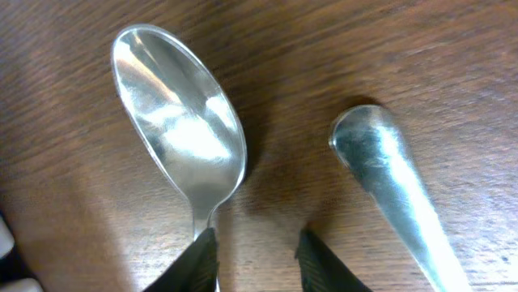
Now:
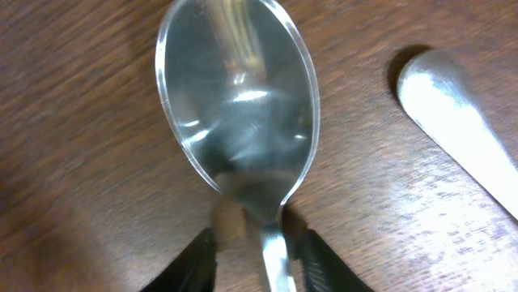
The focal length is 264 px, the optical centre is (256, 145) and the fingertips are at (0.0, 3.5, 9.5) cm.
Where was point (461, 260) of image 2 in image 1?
out of view
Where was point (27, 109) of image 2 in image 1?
[60, 81]
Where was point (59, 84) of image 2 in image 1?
[80, 68]
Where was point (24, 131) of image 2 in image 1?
[57, 97]
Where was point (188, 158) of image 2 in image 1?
[148, 150]
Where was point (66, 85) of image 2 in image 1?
[84, 70]
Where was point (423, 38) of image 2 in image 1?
[368, 90]
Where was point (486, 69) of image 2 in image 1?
[433, 134]
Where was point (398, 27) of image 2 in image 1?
[344, 74]
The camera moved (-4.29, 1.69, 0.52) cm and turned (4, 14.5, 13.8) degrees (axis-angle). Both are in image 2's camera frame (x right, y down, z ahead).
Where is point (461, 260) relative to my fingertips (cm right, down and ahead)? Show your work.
Same point in image 1: out of view, so can't triangulate
Depth ≈ 9.8 cm
Right of the camera ≈ 7.8 cm
Down from the camera ≈ 4.4 cm
Offset = (right, down, depth) - fingertips = (7.8, 4.4, 9.8) - (0.0, 3.5, 9.5) = (7.8, 0.9, 0.3) cm
Between the fingers? no
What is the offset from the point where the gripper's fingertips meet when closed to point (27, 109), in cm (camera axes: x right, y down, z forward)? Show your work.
Same point in image 1: (60, 81)
Lens distortion: small
Without the rotation = (60, 81) rotated by (-4, -14.5, -13.8) degrees = (-79, 156)
Parallax in x = -79 - 27 = -106 px
Pixels from centre = -79 - 256 = -335 px
Depth = (focal length × move right - pixels from centre × move ahead) / parallax = (264 × (-4.29) - (-335) × 0.52) / (-106) = (-1132.56 - (-174.2)) / (-106) = -958.36 / (-106) = 9.0 cm
Right of the camera = (x - centre x) × depth / focal length = (27 - 256) × 9.0 / 264 = -7.8 cm
Down from the camera = (y - centre y) × depth / focal length = (109 - 145) × 9.0 / 264 = -1.2 cm
Offset = (right, down, depth) - fingertips = (-7.8, -1.2, 9.0) - (0.0, 3.5, 9.5) = (-7.8, -4.7, -0.5) cm
Between the fingers? no
